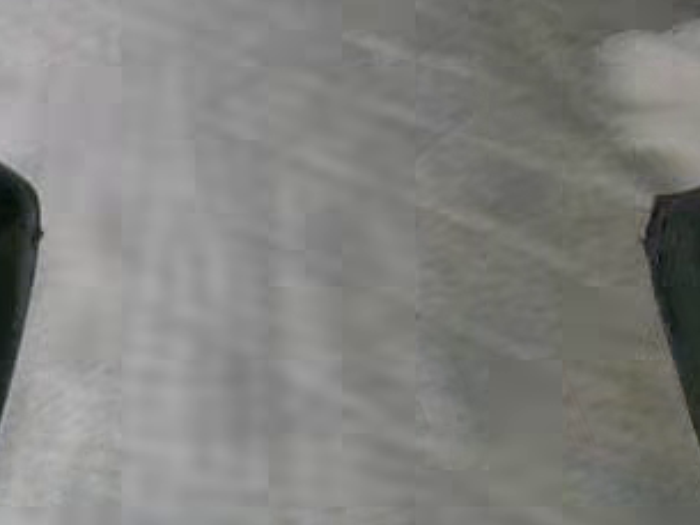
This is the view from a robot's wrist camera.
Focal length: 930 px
Point (551, 443) and point (244, 1): which one is nearer to the camera?

Point (551, 443).

How far are point (152, 255) and point (389, 443) from each other?

22.7 cm.

From the camera's point of view, which is nearer: point (508, 152) or point (389, 443)?

Point (389, 443).

Give me the direct distance from point (551, 443) to point (508, 152).

28.0 cm.

I want to know how far point (457, 503) is from the camera.

52.2 cm.

Range to point (154, 189)?

72.2 cm.

Give an estimate of the distance between point (457, 503) and point (154, 189).

34.4 cm.

From where this photo was taken, how far away is point (152, 255)?

66.6 cm.

